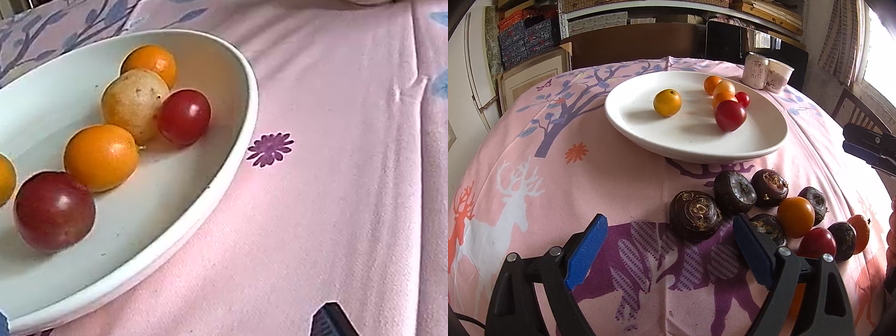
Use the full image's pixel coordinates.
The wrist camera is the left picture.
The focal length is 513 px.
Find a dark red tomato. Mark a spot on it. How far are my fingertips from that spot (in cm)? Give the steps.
Where the fingertips would meet: pixel (166, 321), depth ≈ 12.9 cm
Dark red tomato: pixel (54, 211), depth ≈ 24.5 cm
Forward = object depth - fingertip depth = 24.5 - 12.9 = 11.6 cm
Right of the fingertips ≈ -5.3 cm
Down from the fingertips ≈ -2.1 cm
Total distance = √(forward² + right² + down²) = √(11.6² + (-5.3)² + (-2.1)²) = 12.9 cm
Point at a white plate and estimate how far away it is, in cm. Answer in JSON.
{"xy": [74, 303], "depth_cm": 19.3}
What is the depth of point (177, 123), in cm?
27.6
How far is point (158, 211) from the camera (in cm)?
25.9
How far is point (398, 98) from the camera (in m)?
0.251
